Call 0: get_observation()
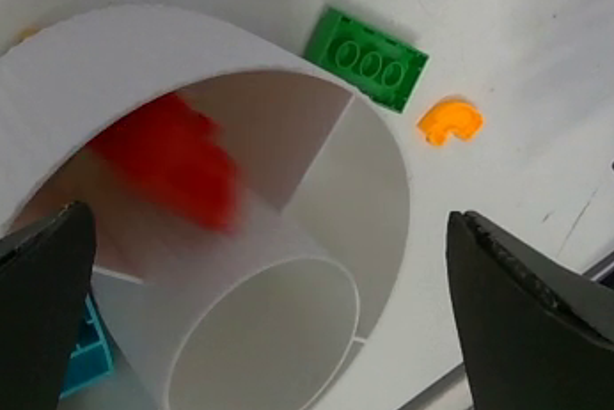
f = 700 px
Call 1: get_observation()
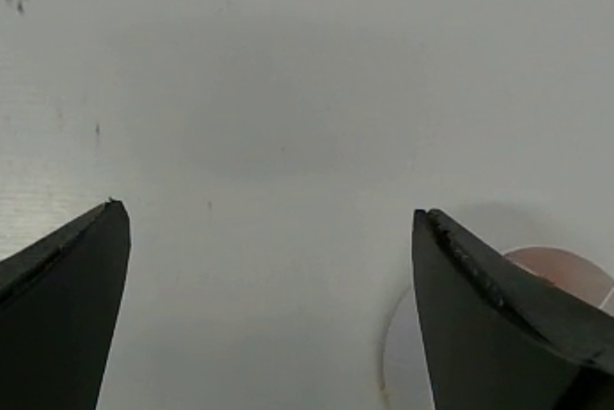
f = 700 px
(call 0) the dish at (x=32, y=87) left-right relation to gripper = left
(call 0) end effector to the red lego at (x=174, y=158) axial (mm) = 36
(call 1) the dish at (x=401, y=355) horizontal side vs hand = right
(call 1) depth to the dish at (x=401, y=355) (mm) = 457
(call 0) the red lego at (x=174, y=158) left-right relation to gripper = left
